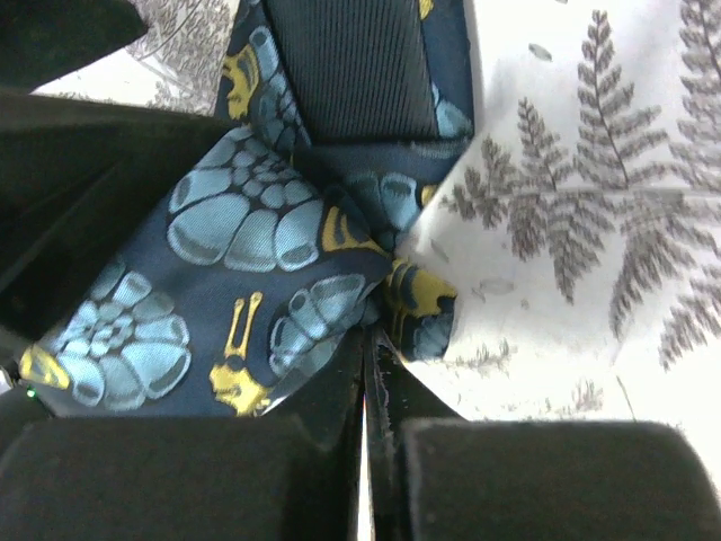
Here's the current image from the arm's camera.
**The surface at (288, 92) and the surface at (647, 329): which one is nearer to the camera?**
The surface at (647, 329)

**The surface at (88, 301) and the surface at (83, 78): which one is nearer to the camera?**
The surface at (88, 301)

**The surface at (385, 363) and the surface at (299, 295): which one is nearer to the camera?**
The surface at (385, 363)

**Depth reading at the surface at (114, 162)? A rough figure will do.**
0.12 m

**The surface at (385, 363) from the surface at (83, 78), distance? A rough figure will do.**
0.20 m

